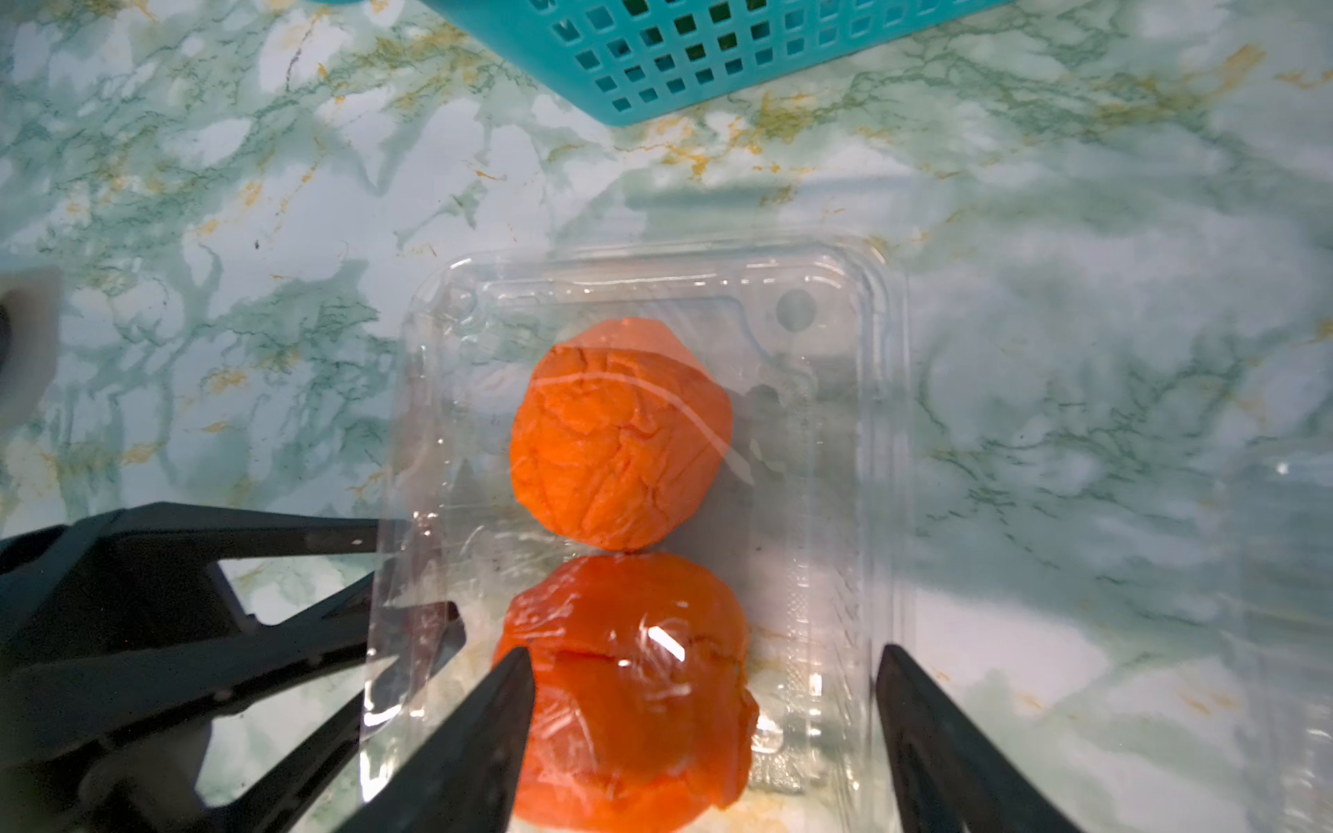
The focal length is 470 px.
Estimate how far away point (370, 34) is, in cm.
24.0
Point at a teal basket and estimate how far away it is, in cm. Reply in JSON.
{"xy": [636, 59], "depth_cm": 15.3}
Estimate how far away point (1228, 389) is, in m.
0.14
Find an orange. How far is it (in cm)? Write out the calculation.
Location: (622, 423)
Opposite edges: (526, 394), (716, 471)
Size in pixels = sqrt((716 - 526)**2 + (471 - 394)**2) = 205 px
Physical size ~ 6.0 cm
Distance from the camera = focal length * physical size / size in pixels = 470 * 6.0 / 205 = 13.8 cm
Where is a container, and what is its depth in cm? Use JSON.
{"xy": [789, 314], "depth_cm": 17.4}
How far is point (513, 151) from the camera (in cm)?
21.1
